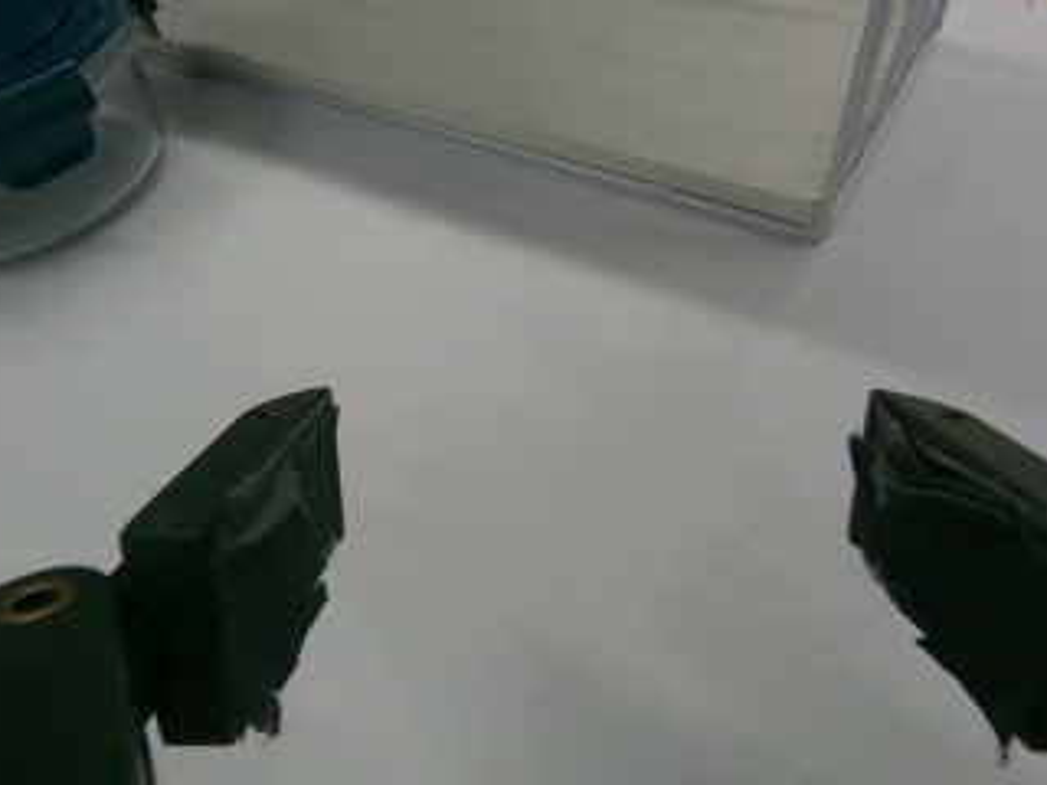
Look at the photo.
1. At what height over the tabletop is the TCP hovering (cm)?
7.7 centimeters
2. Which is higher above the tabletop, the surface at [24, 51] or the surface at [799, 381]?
the surface at [24, 51]
